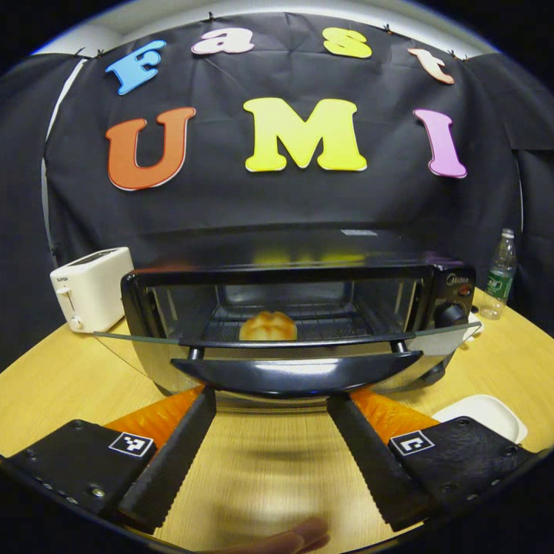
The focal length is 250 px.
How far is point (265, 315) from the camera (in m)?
0.281
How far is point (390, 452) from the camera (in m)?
0.061
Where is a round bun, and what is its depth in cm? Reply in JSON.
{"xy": [268, 325], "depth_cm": 26.8}
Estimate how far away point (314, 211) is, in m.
0.630
